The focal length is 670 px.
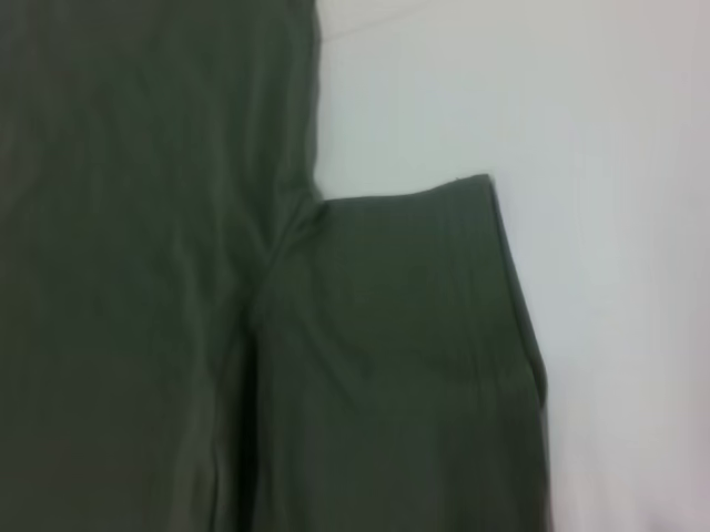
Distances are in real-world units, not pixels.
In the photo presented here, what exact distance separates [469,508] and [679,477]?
0.235 feet

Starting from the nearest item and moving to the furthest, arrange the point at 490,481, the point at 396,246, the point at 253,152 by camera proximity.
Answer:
1. the point at 490,481
2. the point at 396,246
3. the point at 253,152

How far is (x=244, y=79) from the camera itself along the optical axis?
37.1 centimetres

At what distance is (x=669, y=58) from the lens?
285 mm

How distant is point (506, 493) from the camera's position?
0.794ft

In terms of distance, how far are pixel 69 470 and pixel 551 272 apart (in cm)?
23.5

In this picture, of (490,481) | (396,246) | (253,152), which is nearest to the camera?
(490,481)

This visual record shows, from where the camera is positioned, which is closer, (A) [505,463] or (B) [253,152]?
(A) [505,463]

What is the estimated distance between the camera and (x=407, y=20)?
13.71 inches

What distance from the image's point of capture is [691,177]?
263 millimetres

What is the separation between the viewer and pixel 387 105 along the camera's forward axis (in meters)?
0.334

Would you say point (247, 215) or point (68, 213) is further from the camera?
point (68, 213)

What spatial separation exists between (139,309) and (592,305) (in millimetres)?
216

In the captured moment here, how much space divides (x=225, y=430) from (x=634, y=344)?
0.170 metres

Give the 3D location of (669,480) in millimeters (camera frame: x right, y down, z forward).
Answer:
(104, 72, 230)

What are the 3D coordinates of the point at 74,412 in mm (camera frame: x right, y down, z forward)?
(-139, 70, 329)

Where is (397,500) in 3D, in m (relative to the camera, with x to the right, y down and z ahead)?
(0.014, 0.088, 0.256)

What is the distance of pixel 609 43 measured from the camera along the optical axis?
299 millimetres

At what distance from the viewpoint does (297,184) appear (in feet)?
1.084

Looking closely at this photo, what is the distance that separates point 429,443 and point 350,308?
0.227 ft

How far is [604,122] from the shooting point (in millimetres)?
286

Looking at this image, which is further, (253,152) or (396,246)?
(253,152)

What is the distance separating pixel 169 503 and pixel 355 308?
0.114 metres
